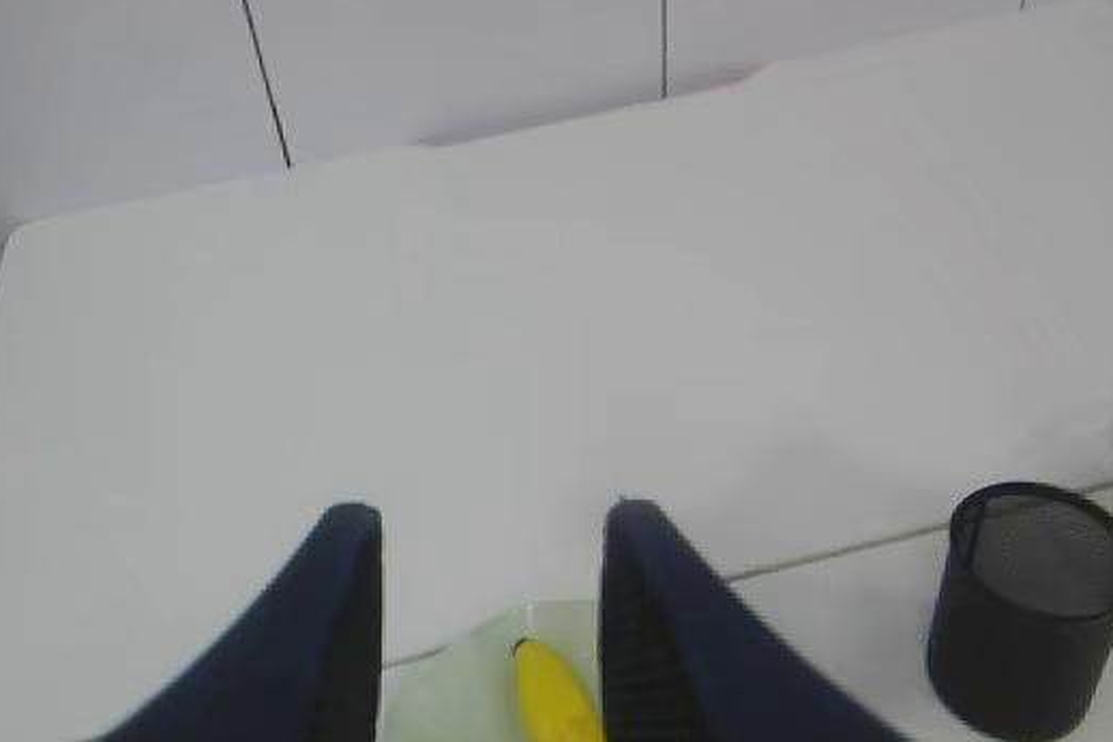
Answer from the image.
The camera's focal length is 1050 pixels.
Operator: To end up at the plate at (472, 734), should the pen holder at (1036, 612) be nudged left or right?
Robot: left
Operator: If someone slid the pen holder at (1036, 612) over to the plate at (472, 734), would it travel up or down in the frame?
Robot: down
